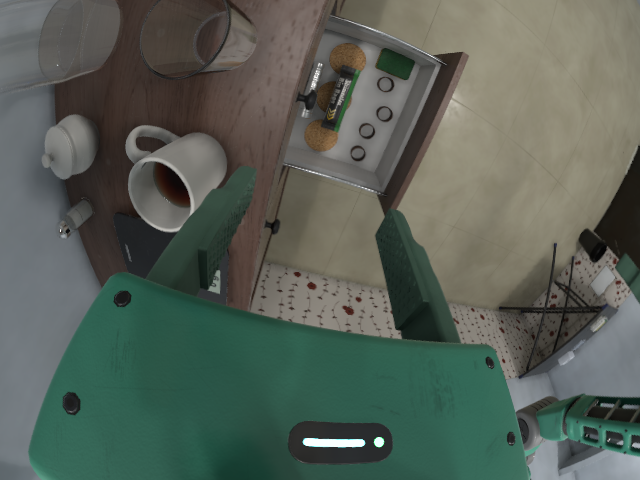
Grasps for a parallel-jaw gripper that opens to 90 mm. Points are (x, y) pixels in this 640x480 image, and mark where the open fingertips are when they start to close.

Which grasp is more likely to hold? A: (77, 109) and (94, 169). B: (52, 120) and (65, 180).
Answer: B

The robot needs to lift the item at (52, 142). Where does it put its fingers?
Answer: [[53, 122], [68, 180]]

